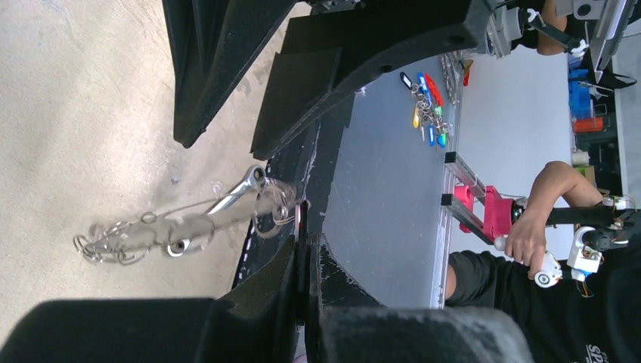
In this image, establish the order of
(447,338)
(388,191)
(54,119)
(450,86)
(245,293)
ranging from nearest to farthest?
1. (447,338)
2. (245,293)
3. (54,119)
4. (388,191)
5. (450,86)

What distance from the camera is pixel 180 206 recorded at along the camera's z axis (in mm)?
310

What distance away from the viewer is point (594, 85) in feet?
8.066

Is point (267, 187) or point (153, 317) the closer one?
point (153, 317)

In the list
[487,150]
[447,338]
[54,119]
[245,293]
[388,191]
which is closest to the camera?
[447,338]

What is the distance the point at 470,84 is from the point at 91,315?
9.944ft

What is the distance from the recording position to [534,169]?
2.074 meters

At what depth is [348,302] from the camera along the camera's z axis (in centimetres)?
7.8

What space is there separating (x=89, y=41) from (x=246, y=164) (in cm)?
17.7

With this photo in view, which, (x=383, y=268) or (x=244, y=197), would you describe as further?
(x=383, y=268)

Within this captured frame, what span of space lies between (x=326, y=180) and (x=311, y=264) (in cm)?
36.1

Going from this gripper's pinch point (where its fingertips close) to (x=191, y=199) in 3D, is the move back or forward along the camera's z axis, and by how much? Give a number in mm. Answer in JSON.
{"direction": "forward", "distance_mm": 171}

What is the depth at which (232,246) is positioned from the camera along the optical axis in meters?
0.352

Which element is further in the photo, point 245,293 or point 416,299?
point 416,299

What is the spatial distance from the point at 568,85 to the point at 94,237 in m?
2.861

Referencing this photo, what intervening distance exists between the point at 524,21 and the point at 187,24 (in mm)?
1437

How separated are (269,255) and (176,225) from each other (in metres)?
0.118

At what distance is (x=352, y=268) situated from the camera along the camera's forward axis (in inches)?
19.73

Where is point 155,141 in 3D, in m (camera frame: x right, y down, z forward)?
(-0.156, -0.039, 0.296)

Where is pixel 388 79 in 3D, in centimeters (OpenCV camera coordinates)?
(12.1, -20.1, 62.0)

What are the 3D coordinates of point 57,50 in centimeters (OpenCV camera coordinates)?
(-20.4, -10.2, 24.5)

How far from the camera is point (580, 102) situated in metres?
2.492

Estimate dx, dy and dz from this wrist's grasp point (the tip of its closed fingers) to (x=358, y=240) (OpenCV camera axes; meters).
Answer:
(0.061, 0.066, 0.371)

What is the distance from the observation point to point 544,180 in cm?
90.7

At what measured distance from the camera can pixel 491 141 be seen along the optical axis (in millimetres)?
2304

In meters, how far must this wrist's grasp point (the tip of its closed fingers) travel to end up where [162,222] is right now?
0.206

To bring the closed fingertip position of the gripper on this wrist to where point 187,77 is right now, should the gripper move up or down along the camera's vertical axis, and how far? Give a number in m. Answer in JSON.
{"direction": "up", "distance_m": 0.069}
